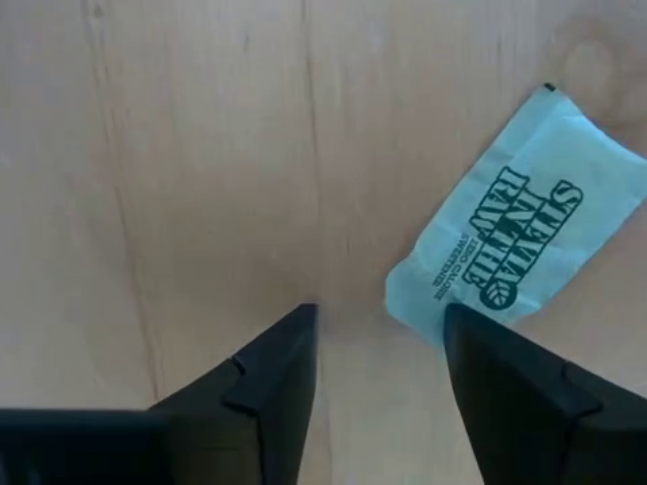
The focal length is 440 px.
Q: Find out if point (444, 152) is farther than 0.2 m from the camera
A: No.
Q: What distance is the stevia packet at pixel (522, 228) from the camera at? In metres, please.
A: About 0.097 m.
Q: In terms of depth, which comes first from the camera: point (392, 62) or point (97, 400)?
A: Point (392, 62).
